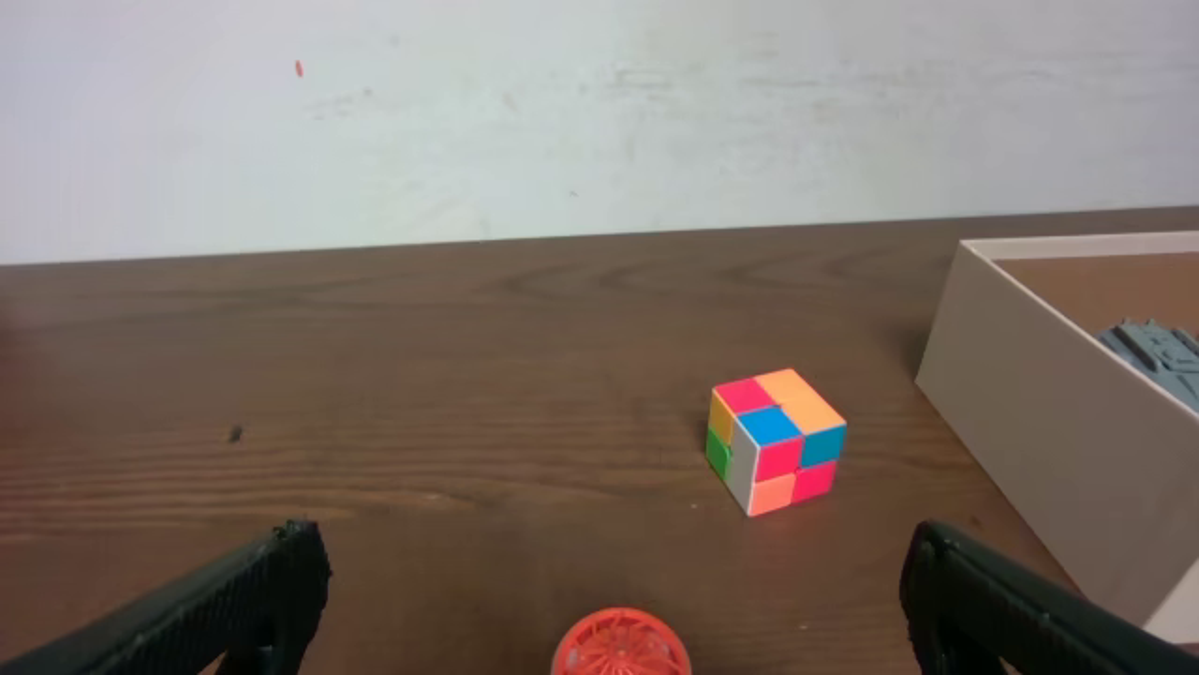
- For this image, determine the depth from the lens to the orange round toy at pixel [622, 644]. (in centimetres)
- 23 cm from the camera.
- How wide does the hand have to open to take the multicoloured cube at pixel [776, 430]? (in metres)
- Probably around 0.07 m.
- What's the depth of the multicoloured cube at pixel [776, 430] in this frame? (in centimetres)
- About 29 cm from the camera.
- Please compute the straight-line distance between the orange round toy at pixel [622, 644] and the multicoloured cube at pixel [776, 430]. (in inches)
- Somewhere around 5 in.
